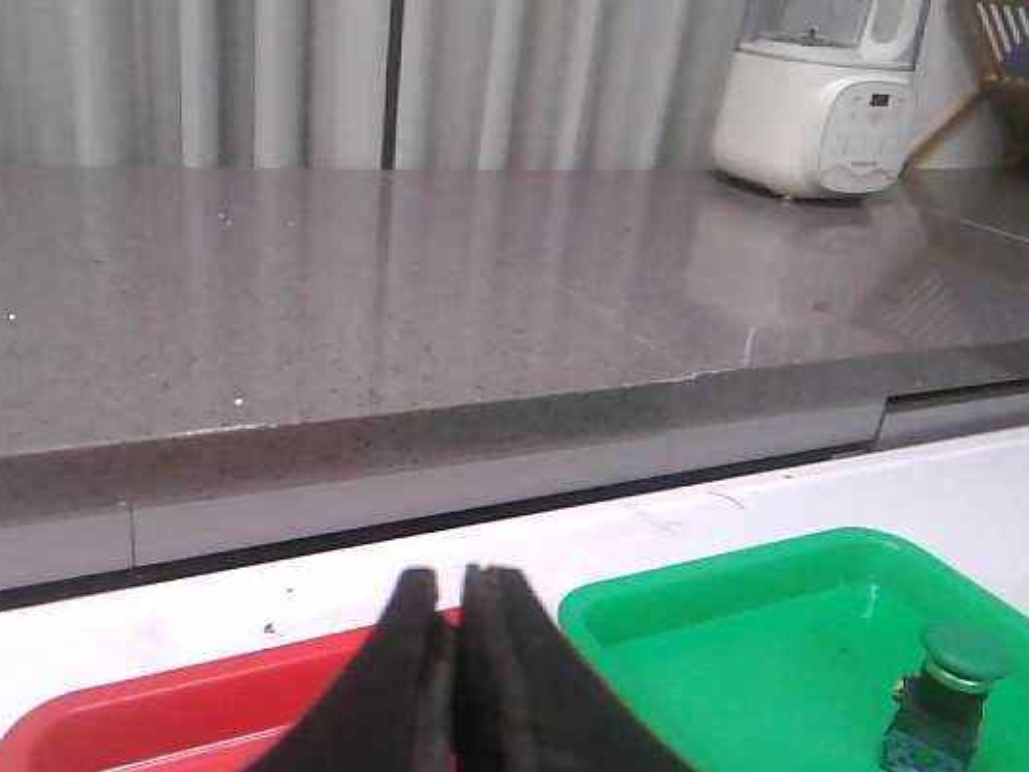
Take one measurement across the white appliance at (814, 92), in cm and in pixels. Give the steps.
Physical size: about 24.1 cm
Opposite edges: (729, 81), (915, 106)
Size in pixels = sqrt((915 - 729)^2 + (106 - 81)^2) = 188 px
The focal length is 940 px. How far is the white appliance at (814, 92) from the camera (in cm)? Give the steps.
Depth = focal length * physical size / size in pixels = 940 * 24.1 / 188 = 120.5 cm
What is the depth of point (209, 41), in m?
1.060
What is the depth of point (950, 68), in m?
1.539
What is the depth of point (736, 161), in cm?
130.3
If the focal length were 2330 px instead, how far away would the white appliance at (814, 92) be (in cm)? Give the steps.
Depth = focal length * physical size / size in pixels = 2330 * 24.1 / 188 = 298.7 cm
